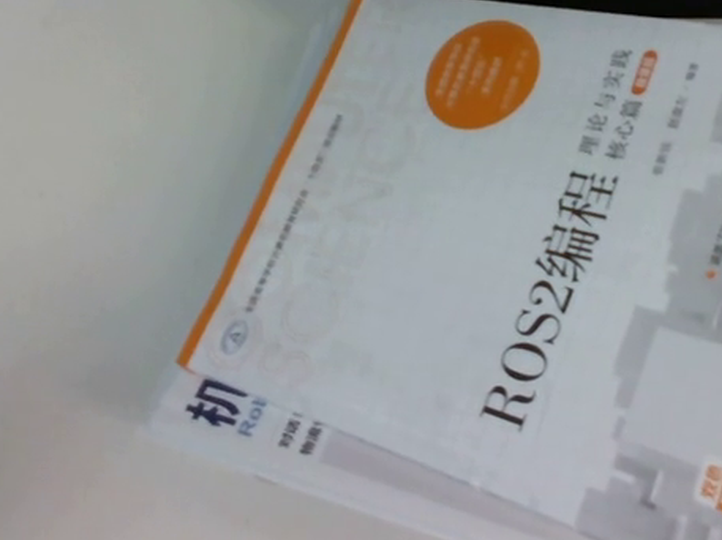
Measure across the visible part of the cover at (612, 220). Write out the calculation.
True size: about 18.6 cm
Edges: (497, 495), (695, 25)
Size in pixels = sqrt((695 - 497)^2 + (495 - 25)^2) = 510 px
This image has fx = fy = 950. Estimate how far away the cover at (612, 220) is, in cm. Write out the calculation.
Depth = focal length * true size / size in pixels = 950 * 18.6 / 510 = 34.6 cm
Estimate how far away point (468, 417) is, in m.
0.328
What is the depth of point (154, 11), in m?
0.564
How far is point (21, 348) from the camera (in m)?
0.495
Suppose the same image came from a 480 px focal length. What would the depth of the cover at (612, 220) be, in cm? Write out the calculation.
Depth = focal length * true size / size in pixels = 480 * 18.6 / 510 = 17.5 cm
